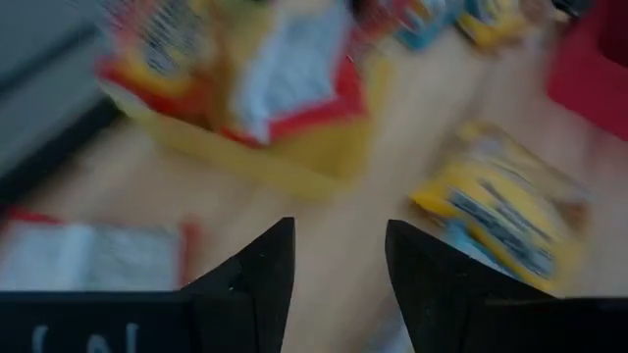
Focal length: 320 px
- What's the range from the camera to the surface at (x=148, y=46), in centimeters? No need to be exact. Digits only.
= 19
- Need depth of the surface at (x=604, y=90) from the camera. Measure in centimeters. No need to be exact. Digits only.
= 32
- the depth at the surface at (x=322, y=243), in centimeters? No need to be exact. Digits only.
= 26
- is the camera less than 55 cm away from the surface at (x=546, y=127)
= yes
